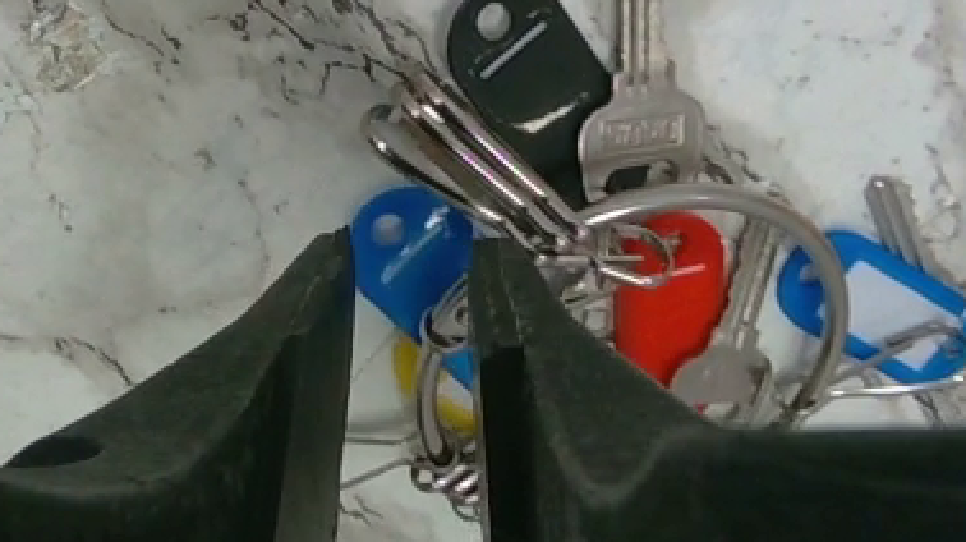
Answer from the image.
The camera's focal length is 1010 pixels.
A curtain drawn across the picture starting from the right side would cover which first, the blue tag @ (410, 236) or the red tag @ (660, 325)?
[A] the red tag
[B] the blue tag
A
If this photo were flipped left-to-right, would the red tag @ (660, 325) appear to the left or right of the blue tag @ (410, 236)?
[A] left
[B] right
A
